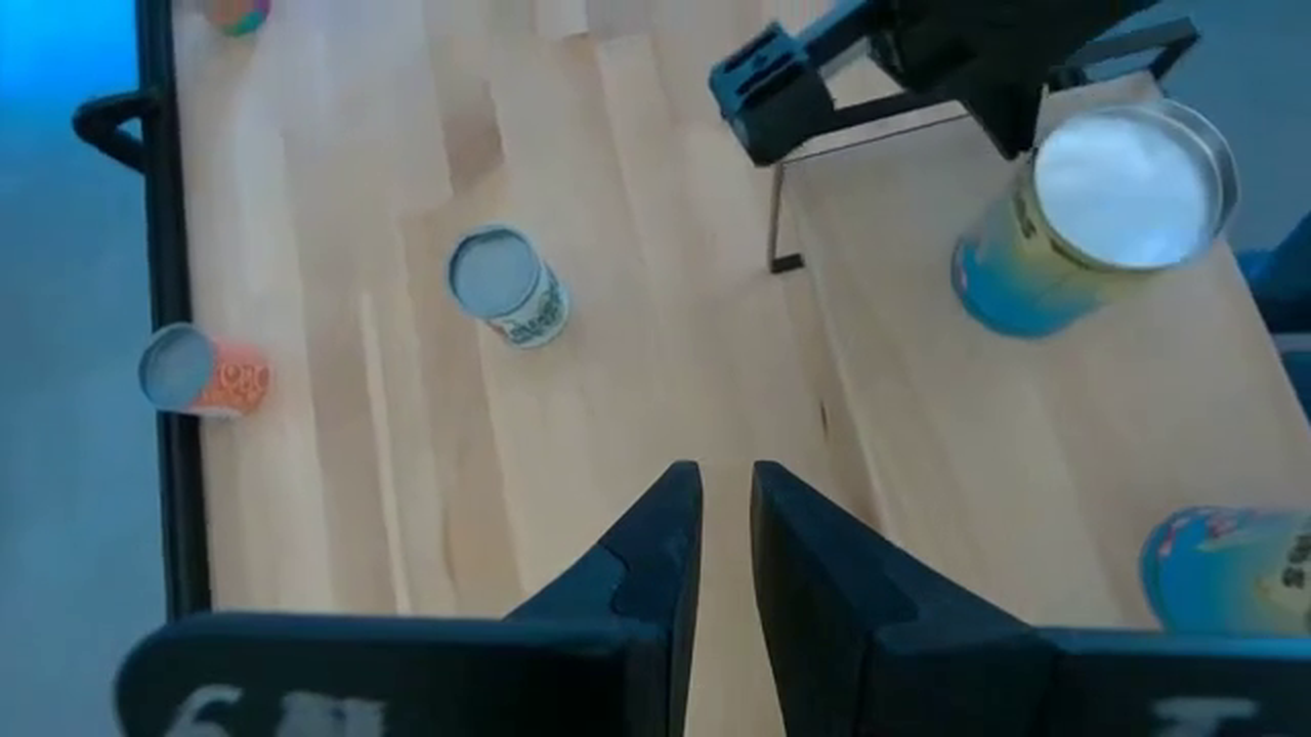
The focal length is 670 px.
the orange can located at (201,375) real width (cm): 5.6
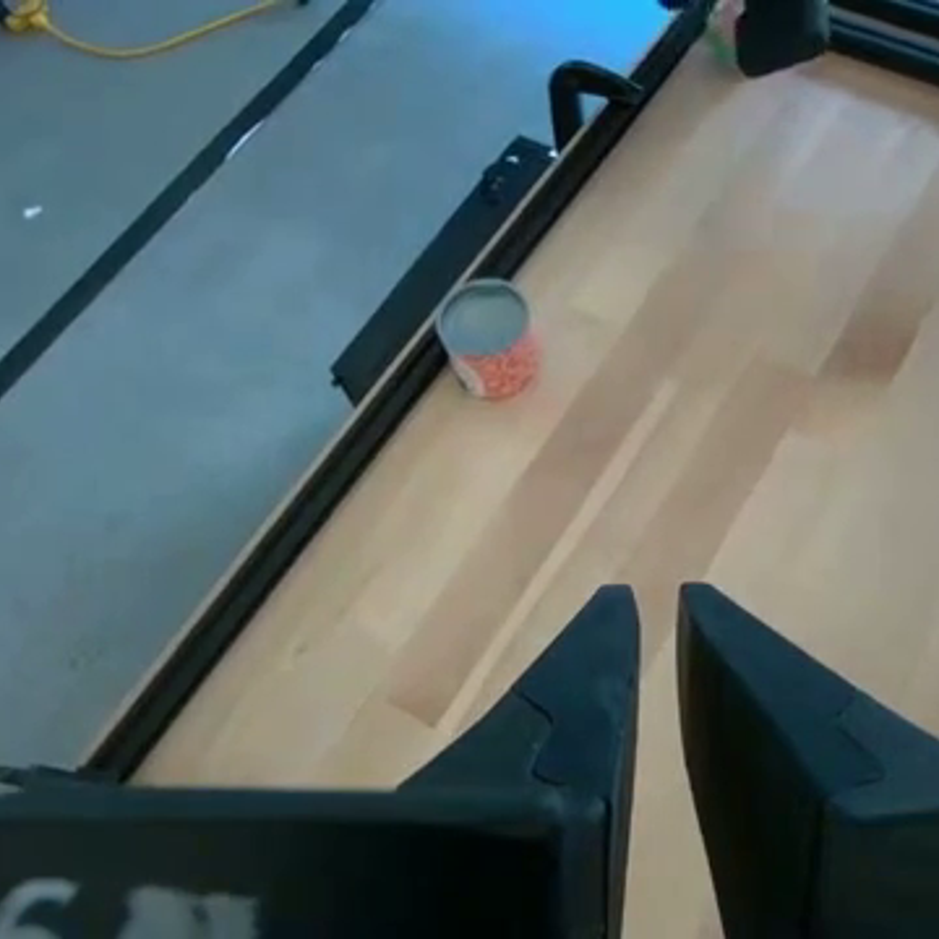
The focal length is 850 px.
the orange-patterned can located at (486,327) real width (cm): 6.1
